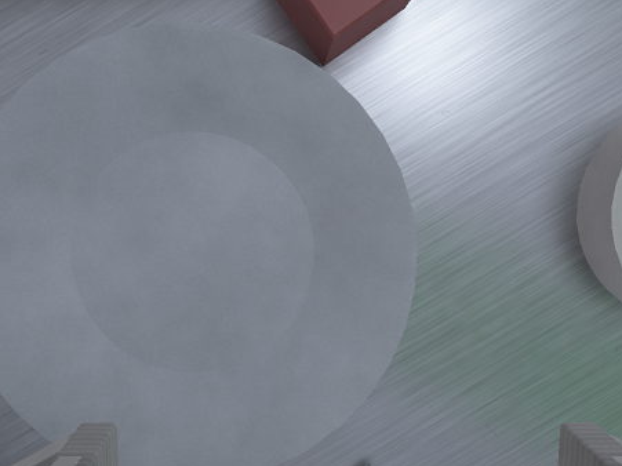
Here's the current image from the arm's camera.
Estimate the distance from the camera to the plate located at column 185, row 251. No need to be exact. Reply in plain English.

The distance between the camera and the plate located at column 185, row 251 comes out to 9 inches.

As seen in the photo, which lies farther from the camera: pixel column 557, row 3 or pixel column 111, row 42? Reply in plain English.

As for pixel column 557, row 3 and pixel column 111, row 42, the farther away is pixel column 557, row 3.

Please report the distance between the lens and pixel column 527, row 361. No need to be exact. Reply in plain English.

The distance from the camera to pixel column 527, row 361 is 9 inches.

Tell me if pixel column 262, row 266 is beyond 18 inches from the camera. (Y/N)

N

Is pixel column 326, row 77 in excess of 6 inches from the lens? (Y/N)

Y

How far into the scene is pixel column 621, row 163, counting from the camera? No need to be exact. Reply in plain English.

The z-distance from the camera to pixel column 621, row 163 is 8 inches.

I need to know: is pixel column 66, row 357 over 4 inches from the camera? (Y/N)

Y

